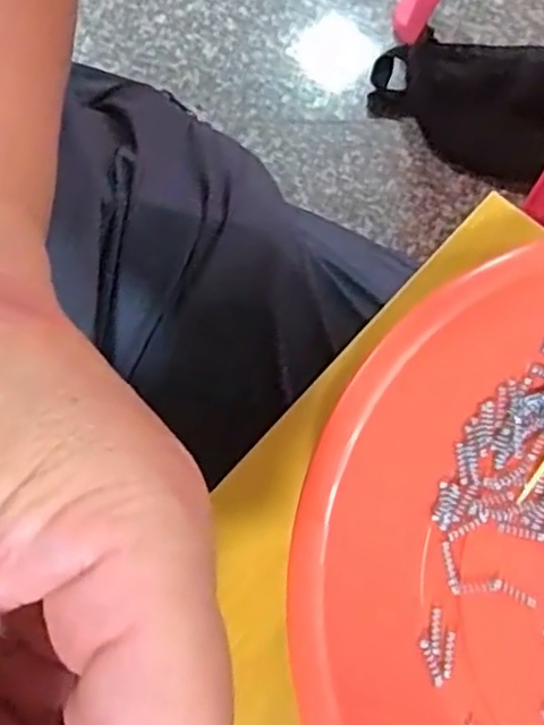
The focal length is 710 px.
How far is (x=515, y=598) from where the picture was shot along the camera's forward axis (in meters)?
0.19

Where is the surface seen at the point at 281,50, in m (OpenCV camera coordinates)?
(0.011, -0.389, 0.884)

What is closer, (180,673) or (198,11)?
(180,673)

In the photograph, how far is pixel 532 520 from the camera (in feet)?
0.64

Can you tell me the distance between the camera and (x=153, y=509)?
0.346ft

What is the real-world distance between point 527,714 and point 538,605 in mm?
27

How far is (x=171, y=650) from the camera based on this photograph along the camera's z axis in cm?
9.8

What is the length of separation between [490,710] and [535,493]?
5.7 centimetres

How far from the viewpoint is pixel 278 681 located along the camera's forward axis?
194 millimetres

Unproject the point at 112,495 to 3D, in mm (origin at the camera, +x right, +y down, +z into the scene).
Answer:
(-23, 19, 103)

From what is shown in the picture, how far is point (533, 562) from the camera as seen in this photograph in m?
0.19

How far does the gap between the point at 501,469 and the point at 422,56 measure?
2.528ft

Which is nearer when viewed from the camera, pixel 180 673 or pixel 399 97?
pixel 180 673

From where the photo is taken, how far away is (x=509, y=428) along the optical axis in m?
0.20

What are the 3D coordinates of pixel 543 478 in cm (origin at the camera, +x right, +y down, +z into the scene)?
(7.4, 3.2, 19.9)

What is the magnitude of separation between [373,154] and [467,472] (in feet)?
2.34

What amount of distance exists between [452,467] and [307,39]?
2.649ft

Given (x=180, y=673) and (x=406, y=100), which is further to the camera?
(x=406, y=100)

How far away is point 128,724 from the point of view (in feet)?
0.31

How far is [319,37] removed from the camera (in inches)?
34.80
